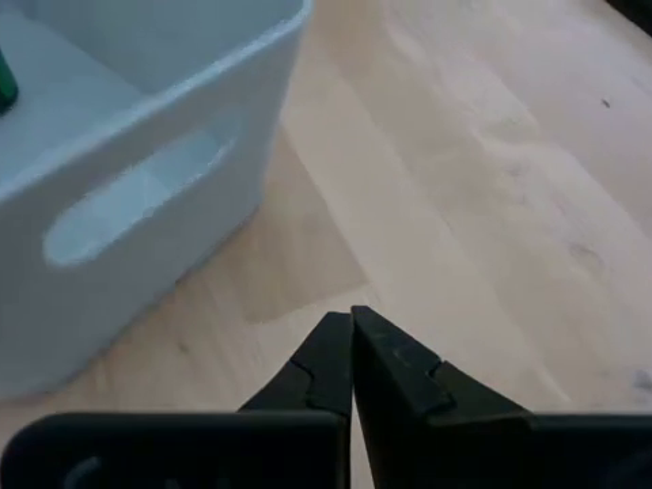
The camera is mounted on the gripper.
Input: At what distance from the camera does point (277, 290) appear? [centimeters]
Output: 16.0
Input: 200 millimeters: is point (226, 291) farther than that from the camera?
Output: no
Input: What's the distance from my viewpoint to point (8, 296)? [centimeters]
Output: 8.7
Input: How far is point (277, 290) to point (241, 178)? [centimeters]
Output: 4.3
